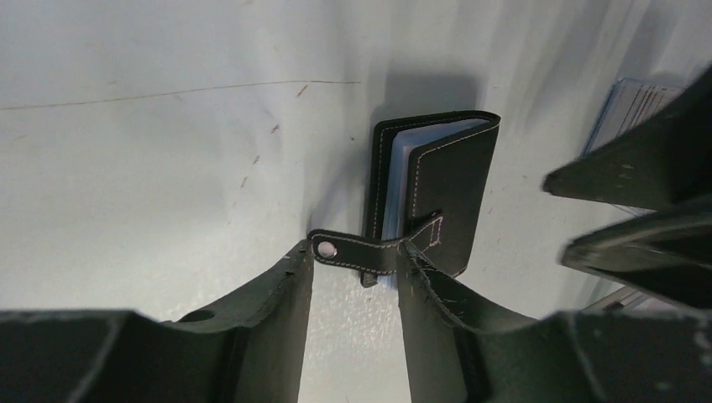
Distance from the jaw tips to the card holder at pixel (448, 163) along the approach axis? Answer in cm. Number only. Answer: 5.1
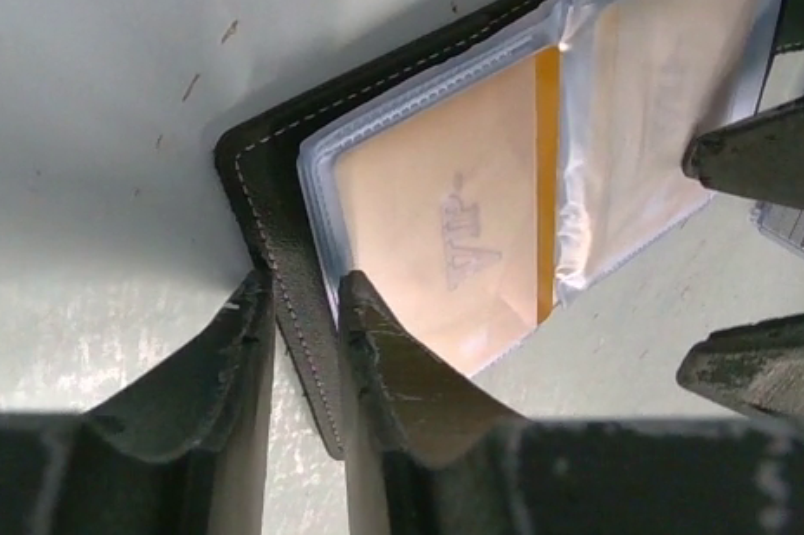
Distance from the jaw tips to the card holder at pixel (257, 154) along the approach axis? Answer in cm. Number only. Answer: 0.9
